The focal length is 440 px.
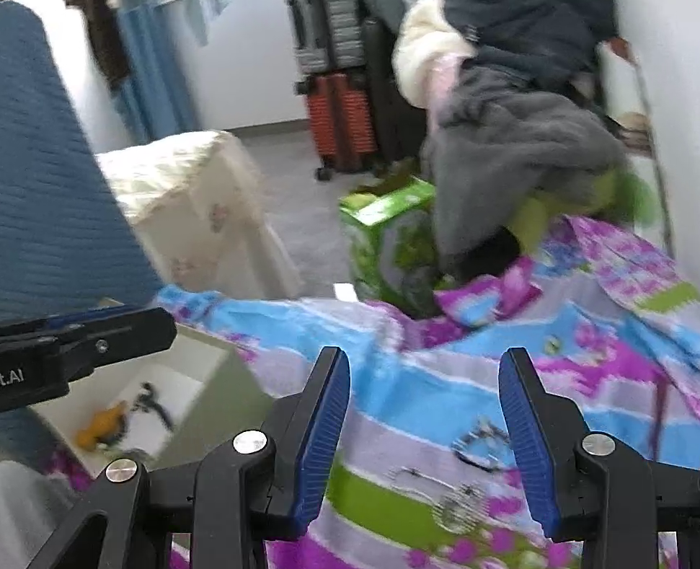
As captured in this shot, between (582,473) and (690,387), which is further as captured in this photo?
(690,387)

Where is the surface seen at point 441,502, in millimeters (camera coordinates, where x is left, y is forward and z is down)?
(-70, 333, 183)

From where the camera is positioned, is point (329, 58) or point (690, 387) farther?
point (329, 58)

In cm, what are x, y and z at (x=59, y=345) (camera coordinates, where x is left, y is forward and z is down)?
(9.5, 12.0, 2.1)

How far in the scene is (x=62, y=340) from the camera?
132mm

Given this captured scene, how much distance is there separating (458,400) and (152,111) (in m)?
2.425

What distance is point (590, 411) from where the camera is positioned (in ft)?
1.130

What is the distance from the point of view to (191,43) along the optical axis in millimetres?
2097

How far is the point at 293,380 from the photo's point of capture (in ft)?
1.477

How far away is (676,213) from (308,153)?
1.681 meters

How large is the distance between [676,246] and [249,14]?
2166 mm

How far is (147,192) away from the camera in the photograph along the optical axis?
2.223 ft

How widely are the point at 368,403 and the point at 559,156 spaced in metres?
0.406

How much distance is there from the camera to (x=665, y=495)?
55mm

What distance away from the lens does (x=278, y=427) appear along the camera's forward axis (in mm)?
88

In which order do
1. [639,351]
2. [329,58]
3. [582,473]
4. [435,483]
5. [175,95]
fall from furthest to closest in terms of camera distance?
1. [175,95]
2. [329,58]
3. [639,351]
4. [435,483]
5. [582,473]

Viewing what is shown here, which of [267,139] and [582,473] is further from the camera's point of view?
[267,139]

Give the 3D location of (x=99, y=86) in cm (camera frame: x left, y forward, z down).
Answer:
(144.9, 200.8, -103.6)

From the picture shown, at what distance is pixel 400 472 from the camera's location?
14.30 inches

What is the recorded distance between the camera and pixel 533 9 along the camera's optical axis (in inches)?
28.30

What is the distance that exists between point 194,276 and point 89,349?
2.093 feet

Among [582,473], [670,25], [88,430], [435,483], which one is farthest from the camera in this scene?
[670,25]

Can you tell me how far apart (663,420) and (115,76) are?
1946 mm
